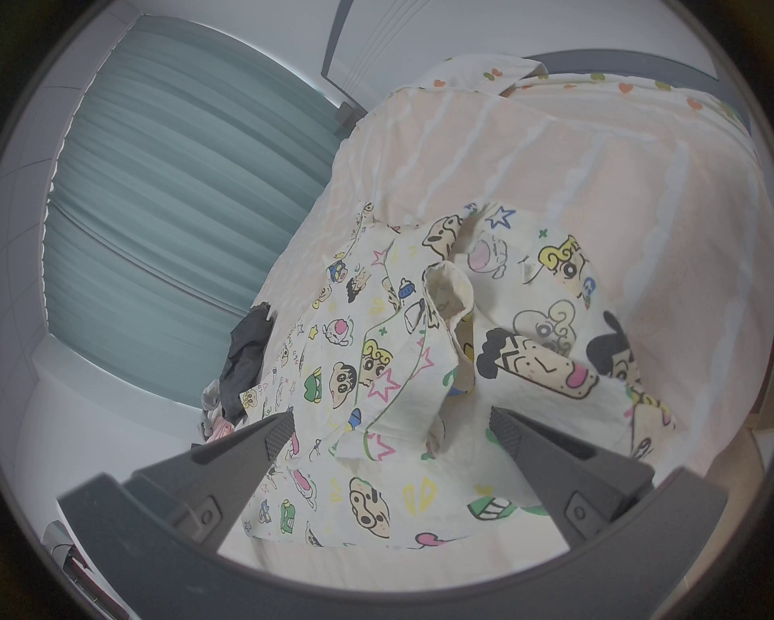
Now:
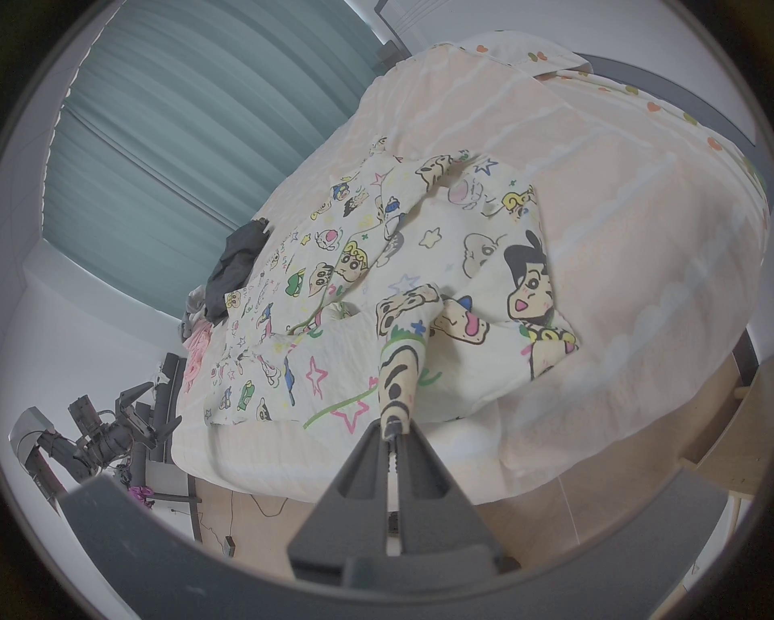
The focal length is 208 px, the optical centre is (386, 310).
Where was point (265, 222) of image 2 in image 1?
[267, 307]
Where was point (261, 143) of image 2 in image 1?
[247, 227]
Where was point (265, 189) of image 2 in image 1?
[261, 269]
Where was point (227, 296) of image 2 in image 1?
[243, 395]
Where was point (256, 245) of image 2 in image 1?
[262, 335]
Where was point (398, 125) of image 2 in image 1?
[381, 188]
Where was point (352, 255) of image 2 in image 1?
[374, 358]
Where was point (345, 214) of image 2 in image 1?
[350, 300]
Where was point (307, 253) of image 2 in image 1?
[319, 349]
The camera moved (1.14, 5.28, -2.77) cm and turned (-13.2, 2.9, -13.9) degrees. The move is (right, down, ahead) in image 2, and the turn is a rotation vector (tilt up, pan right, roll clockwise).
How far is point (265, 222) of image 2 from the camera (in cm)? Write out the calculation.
In image 1: (267, 307)
Lens distortion: too large to triangulate
Estimated depth: about 72.5 cm
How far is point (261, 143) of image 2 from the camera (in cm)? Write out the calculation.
In image 1: (247, 227)
Lens distortion: too large to triangulate
Estimated depth: about 105.3 cm
